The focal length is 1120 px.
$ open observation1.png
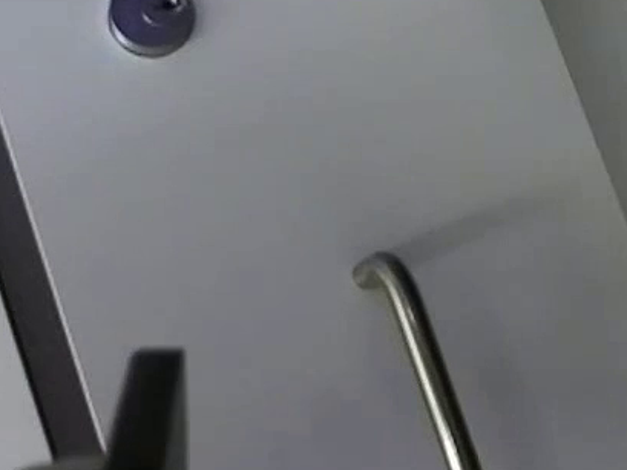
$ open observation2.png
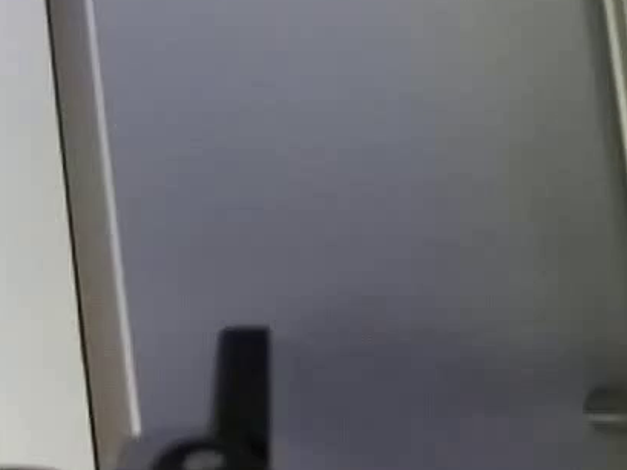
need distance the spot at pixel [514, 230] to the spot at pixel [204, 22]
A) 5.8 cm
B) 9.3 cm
A) 5.8 cm

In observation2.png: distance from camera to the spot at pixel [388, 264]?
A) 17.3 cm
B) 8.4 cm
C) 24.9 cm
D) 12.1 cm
A) 17.3 cm

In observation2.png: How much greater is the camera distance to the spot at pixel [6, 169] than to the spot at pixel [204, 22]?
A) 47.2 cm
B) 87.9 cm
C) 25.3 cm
C) 25.3 cm

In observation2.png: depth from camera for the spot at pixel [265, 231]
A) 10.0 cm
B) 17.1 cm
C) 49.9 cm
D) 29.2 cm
B) 17.1 cm

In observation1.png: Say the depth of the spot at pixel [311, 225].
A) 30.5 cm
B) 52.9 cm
A) 30.5 cm

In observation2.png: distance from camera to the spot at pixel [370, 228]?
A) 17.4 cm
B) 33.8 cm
A) 17.4 cm

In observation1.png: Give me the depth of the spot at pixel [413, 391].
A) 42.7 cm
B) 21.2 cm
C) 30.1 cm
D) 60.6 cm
C) 30.1 cm

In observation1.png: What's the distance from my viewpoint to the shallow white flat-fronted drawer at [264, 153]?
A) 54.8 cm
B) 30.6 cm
B) 30.6 cm

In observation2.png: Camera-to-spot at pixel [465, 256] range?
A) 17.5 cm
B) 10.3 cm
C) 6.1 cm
A) 17.5 cm

